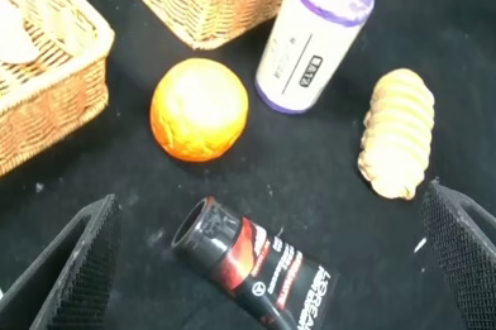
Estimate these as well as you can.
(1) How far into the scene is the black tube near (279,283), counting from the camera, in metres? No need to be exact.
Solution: 0.29 metres
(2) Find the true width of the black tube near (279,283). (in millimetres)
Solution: 54 millimetres
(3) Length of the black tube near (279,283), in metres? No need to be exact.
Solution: 0.13 metres
